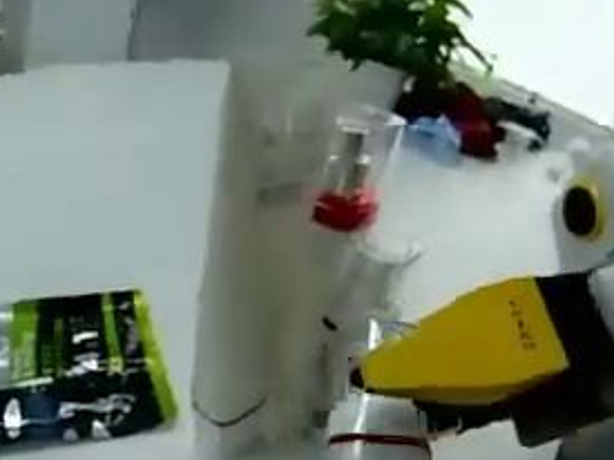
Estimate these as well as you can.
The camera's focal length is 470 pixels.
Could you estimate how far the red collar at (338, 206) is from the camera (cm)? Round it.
roughly 20 cm
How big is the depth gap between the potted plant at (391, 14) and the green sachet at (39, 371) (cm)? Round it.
roughly 71 cm
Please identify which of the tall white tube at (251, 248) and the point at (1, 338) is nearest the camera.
the tall white tube at (251, 248)
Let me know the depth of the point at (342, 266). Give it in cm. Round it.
roughly 20 cm
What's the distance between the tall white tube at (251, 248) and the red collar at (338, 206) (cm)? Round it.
roughly 5 cm
